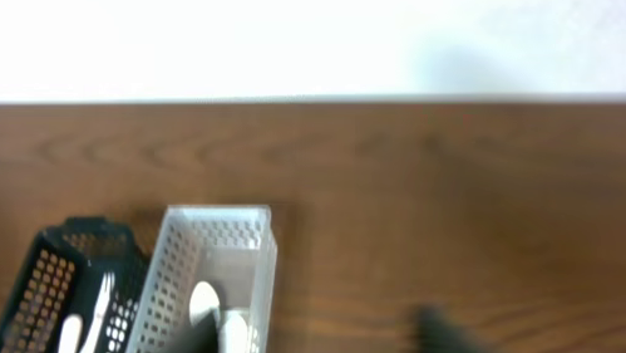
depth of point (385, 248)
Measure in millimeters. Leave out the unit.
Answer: 503
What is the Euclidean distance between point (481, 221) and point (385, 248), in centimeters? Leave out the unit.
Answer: 12.3
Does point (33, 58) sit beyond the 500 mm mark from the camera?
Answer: Yes
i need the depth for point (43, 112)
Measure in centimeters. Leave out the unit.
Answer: 73.9
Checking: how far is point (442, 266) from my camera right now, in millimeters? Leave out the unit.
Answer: 479
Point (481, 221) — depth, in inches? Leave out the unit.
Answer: 19.8
